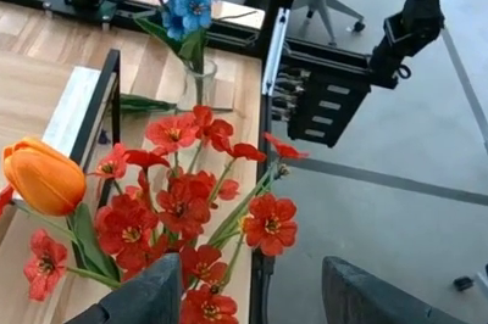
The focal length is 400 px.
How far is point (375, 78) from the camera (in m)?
0.791
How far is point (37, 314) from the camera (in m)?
0.441
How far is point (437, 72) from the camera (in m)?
2.414
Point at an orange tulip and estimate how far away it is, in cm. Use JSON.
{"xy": [45, 178], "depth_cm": 19.5}
